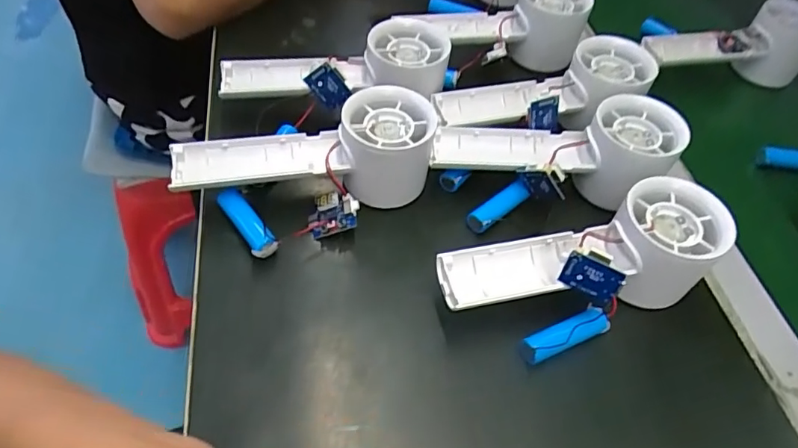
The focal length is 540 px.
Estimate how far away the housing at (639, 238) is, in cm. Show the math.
Edge pixels: (448, 308), (726, 206)
Physical size ≈ 16.7 cm
Apparent size = sqrt((726 - 448)^2 + (308 - 206)^2) = 296 px
Depth = focal length * physical size / apparent size = 540 * 16.7 / 296 = 30.5 cm
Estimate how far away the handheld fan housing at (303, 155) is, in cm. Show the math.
Edge pixels: (174, 145), (429, 168)
Physical size ≈ 16.1 cm
Apparent size = sqrt((429 - 174)^2 + (168 - 145)^2) = 256 px
Depth = focal length * physical size / apparent size = 540 * 16.1 / 256 = 34.0 cm
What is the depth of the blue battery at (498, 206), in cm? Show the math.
Edge pixels: (469, 228), (526, 185)
Physical size ≈ 4.6 cm
Apparent size = sqrt((526 - 469)^2 + (228 - 185)^2) = 71 px
Depth = focal length * physical size / apparent size = 540 * 4.6 / 71 = 35.0 cm
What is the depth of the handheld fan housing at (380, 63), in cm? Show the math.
Edge pixels: (220, 62), (449, 59)
Physical size ≈ 16.0 cm
Apparent size = sqrt((449 - 220)^2 + (62 - 59)^2) = 229 px
Depth = focal length * physical size / apparent size = 540 * 16.0 / 229 = 37.7 cm
